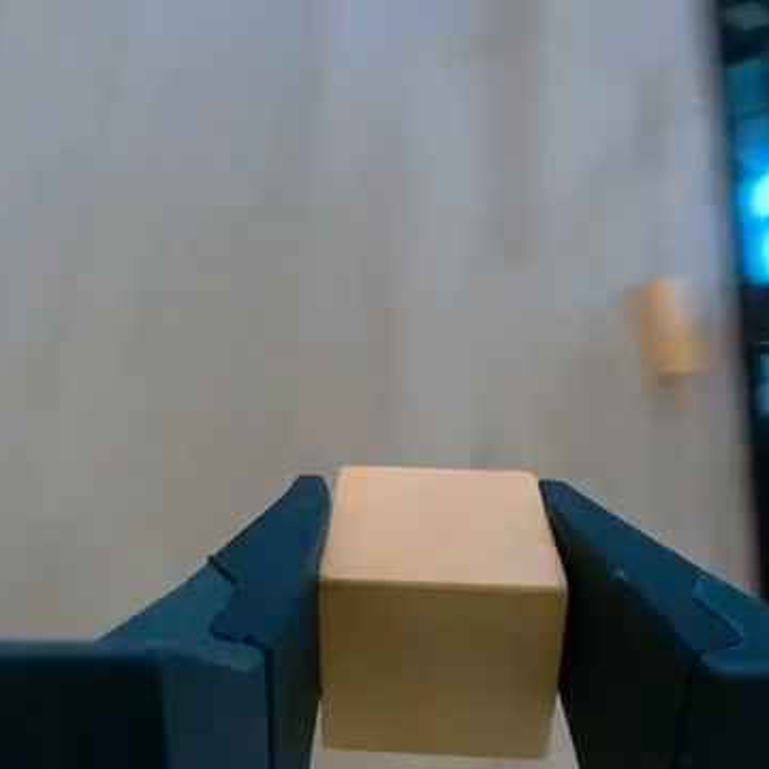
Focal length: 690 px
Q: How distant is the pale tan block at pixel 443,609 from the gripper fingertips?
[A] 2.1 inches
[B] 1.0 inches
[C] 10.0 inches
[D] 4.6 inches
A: B
